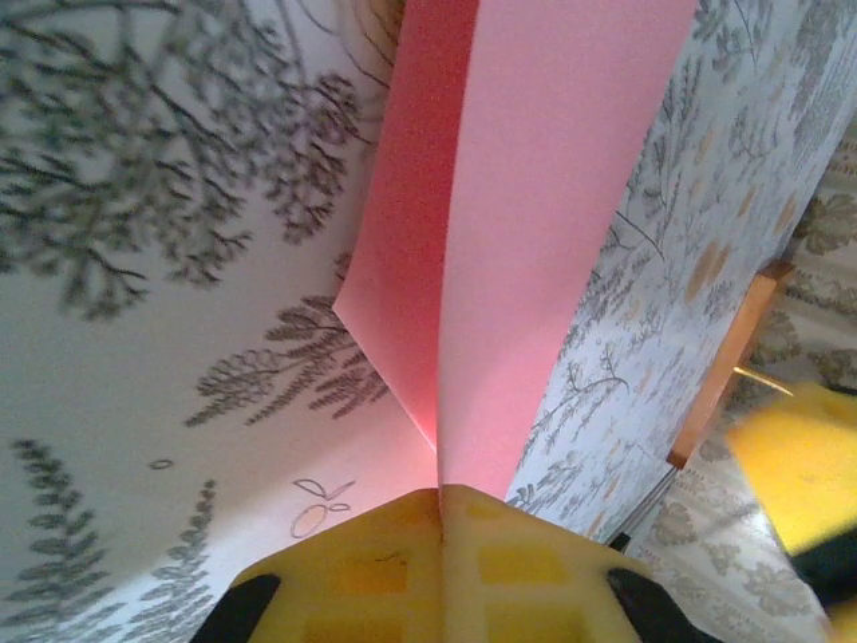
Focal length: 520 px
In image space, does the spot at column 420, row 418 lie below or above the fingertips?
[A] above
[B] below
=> [A]
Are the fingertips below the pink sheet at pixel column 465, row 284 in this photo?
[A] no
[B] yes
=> [B]
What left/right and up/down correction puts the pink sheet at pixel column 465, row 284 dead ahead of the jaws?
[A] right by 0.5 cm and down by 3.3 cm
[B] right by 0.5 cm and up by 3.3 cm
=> [B]
